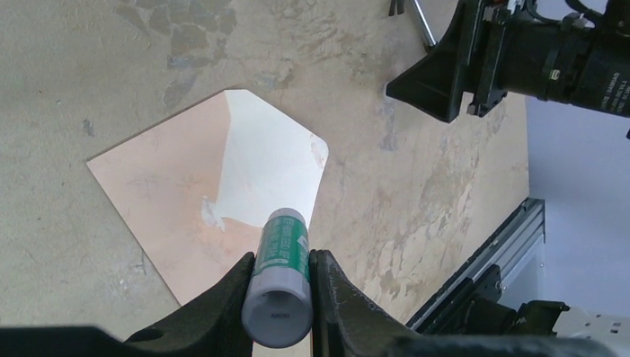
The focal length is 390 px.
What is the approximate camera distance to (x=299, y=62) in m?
0.35

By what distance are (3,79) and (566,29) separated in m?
0.37

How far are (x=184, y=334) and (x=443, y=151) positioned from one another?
1.616 ft

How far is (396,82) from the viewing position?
14.76 inches

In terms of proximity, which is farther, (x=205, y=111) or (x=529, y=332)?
(x=529, y=332)

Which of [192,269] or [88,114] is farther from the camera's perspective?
[192,269]

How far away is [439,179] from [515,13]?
25.7 cm

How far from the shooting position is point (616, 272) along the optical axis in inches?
27.61

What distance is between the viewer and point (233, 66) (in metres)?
0.31

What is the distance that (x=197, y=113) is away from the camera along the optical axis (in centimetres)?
29.1

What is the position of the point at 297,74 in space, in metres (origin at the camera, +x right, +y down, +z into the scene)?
(-0.016, -0.093, 0.348)

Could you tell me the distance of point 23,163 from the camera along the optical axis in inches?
8.93

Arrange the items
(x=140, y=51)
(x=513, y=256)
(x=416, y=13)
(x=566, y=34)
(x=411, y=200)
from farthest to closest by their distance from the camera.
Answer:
(x=513, y=256) → (x=411, y=200) → (x=416, y=13) → (x=566, y=34) → (x=140, y=51)

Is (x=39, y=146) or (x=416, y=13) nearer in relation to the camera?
(x=39, y=146)

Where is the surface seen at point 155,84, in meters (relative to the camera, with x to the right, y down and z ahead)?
(-0.112, -0.066, 0.270)

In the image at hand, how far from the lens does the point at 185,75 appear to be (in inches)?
11.18

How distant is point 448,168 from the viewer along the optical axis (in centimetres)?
53.0

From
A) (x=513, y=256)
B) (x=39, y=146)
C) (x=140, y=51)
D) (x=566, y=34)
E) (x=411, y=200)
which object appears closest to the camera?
(x=39, y=146)

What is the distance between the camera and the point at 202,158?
0.974 feet

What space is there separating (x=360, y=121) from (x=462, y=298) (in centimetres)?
35.8

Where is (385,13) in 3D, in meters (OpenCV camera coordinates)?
(0.075, -0.174, 0.412)

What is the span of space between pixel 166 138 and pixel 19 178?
0.09 m

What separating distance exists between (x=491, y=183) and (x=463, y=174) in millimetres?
91
